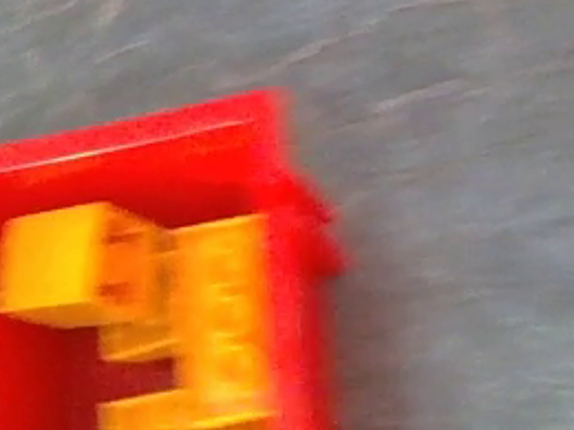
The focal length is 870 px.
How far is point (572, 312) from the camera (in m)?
0.289
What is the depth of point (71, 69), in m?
0.378
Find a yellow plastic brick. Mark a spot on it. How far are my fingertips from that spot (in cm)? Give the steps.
Where the fingertips would meet: pixel (369, 420), depth ≈ 9.3 cm
Yellow plastic brick: pixel (76, 267), depth ≈ 26.8 cm
Ahead = object depth − fingertip depth = 26.8 − 9.3 = 17.5 cm
Right of the fingertips ≈ -9.1 cm
Down from the fingertips ≈ 1.8 cm
Distance = √(ahead² + right² + down²) = √(17.5² + (-9.1)² + 1.8²) = 19.8 cm
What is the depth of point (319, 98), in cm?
34.5
